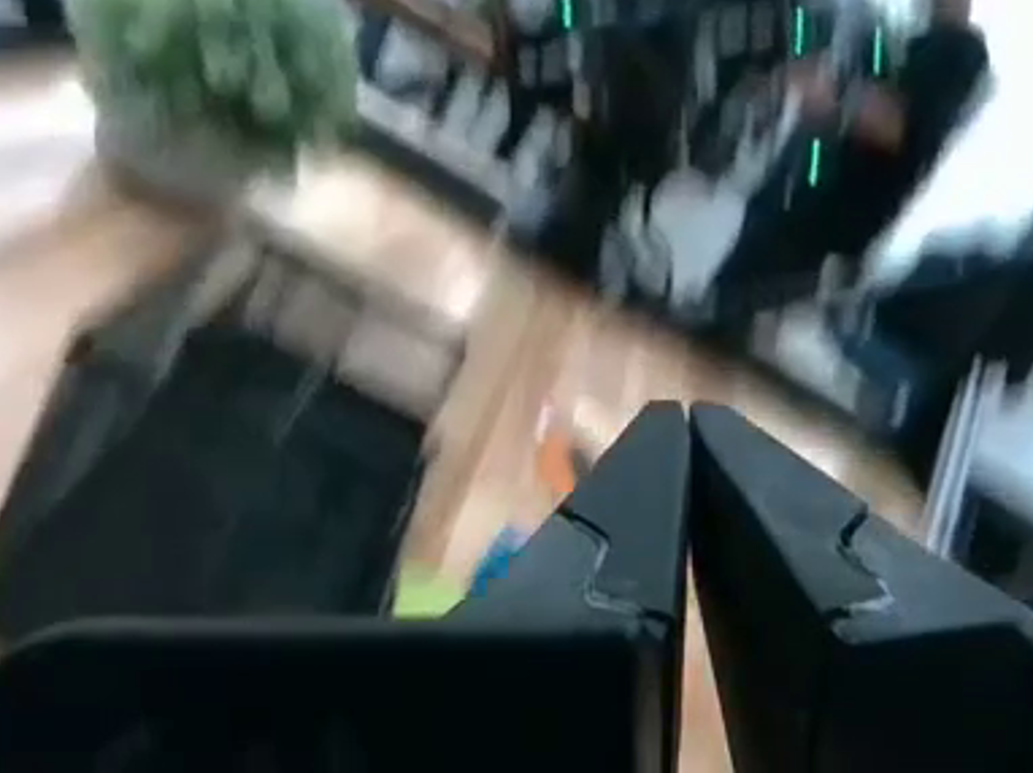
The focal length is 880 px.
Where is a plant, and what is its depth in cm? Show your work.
Pixel: (217, 41)
Edges: (114, 107), (344, 13)
Size in pixels = √((344 − 114)² + (107 − 13)²) = 248 px
True size ≈ 12.9 cm
Distance from the camera = focal length × true size ÷ size in pixels = 880 × 12.9 ÷ 248 = 45.8 cm
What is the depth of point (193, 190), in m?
0.480
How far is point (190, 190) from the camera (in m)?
0.480
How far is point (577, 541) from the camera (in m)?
0.069
